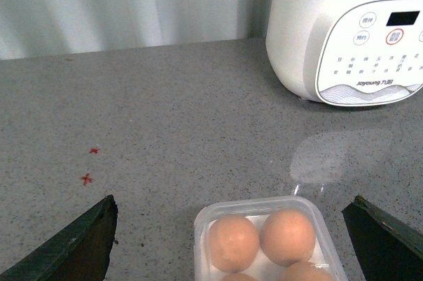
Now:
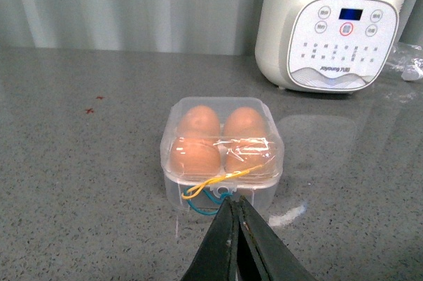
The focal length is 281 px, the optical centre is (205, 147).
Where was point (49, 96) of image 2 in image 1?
[34, 157]
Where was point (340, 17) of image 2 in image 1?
[388, 24]
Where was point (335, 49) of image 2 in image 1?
[377, 62]
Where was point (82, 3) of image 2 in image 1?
[43, 0]
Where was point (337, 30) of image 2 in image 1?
[383, 39]
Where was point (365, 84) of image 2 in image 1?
[410, 93]
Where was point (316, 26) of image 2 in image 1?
[356, 38]
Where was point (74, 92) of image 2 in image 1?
[62, 144]
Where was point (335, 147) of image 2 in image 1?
[386, 204]
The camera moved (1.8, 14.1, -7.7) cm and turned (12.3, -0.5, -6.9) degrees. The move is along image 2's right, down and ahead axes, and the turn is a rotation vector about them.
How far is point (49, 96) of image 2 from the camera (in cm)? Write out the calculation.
In image 1: (34, 157)
Lens distortion: small
Without the rotation = (34, 157) rotated by (-12.3, 0.5, 6.9) degrees = (30, 197)
Parallax in y = 197 - 96 = 101 px
Pixels from centre = 197 - 147 = 50 px
Depth = (focal length × move down - pixels from centre × move ahead) / parallax = (281 × 14.1 - 50 × (-7.7)) / 101 = (3962.1 - (-385)) / 101 = 4347.1 / 101 = 43.0 cm
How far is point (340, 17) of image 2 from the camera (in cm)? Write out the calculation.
In image 1: (388, 24)
Lens distortion: small
Without the rotation = (388, 24) rotated by (-12.3, 0.5, 6.9) degrees = (390, 111)
Parallax in y = 111 - 17 = 94 px
Pixels from centre = 111 - 147 = -36 px
Depth = (focal length × move down - pixels from centre × move ahead) / parallax = (281 × 14.1 - (-36) × (-7.7)) / 94 = (3962.1 - 277.2) / 94 = 3684.9 / 94 = 39.2 cm
